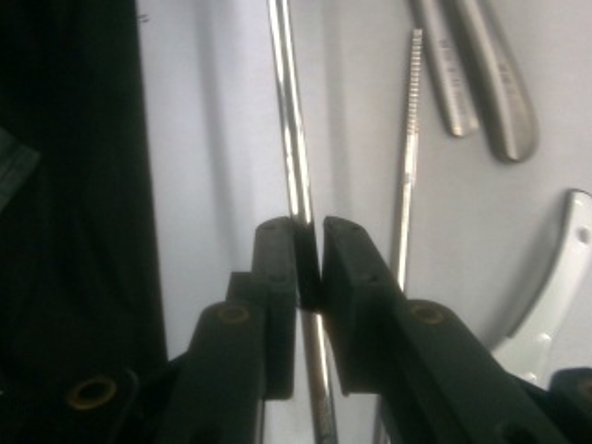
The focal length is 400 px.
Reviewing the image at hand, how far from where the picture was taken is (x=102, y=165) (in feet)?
0.69

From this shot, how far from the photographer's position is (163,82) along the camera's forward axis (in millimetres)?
145

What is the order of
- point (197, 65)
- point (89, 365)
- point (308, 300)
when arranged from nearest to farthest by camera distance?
point (308, 300)
point (197, 65)
point (89, 365)

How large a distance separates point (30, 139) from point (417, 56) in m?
0.18

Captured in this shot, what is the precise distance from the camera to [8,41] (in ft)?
0.61

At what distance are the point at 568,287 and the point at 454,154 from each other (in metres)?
0.07

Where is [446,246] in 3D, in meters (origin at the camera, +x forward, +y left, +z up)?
(0.170, -0.062, -0.010)

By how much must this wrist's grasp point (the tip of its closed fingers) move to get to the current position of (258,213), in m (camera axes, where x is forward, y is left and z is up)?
(0.042, 0.017, 0.010)

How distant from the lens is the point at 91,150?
0.21 m

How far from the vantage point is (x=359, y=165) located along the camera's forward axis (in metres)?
0.16

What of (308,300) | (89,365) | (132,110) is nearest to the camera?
(308,300)

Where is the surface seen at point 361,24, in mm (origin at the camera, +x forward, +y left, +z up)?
(157, -25, 76)

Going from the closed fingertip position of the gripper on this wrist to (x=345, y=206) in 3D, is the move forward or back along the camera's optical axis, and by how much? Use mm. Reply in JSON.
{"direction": "forward", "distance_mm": 48}

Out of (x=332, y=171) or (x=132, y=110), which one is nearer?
(x=332, y=171)

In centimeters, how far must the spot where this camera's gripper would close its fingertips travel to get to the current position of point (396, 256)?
6.6

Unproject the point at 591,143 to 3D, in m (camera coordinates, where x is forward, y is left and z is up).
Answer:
(0.179, -0.126, 0.034)

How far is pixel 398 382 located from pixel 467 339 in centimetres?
1.2

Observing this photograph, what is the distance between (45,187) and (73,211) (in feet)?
0.06

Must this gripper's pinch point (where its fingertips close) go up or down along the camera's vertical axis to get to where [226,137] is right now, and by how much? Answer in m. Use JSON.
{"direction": "up", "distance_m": 0.038}

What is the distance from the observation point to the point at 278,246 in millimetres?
82

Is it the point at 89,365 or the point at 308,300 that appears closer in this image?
the point at 308,300

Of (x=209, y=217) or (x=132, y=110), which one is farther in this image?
(x=132, y=110)

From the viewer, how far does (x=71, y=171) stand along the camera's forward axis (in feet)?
0.66

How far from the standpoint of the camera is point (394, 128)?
0.16 m

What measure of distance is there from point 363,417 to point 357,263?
0.12m

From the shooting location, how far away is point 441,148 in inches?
6.54

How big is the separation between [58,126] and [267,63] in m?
0.12
